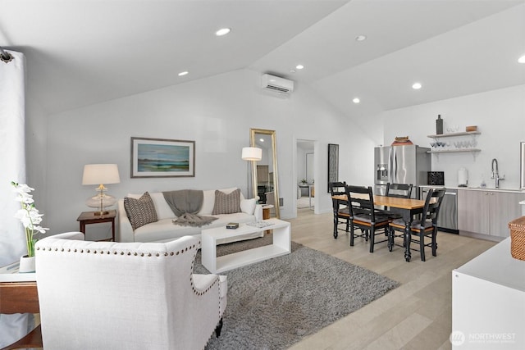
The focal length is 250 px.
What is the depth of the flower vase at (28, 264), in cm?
143.4
